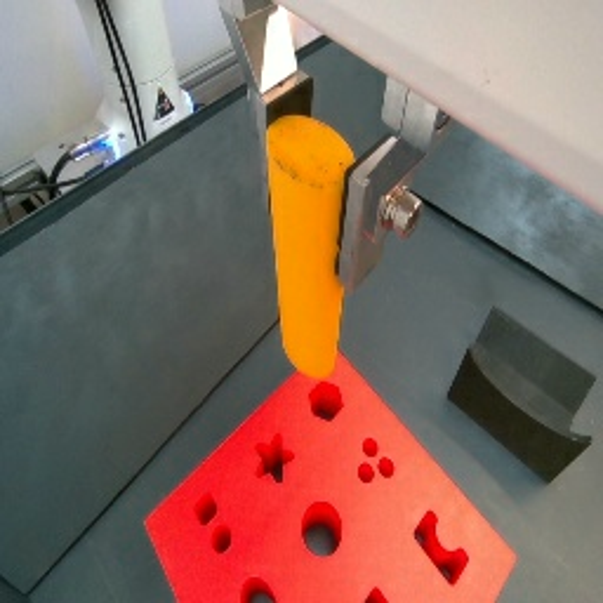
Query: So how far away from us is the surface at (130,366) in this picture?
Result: 39.3 centimeters
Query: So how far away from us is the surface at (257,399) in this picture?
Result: 44.2 centimeters
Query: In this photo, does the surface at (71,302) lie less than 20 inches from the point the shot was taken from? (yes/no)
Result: Yes
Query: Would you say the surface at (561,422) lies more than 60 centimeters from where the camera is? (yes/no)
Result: No
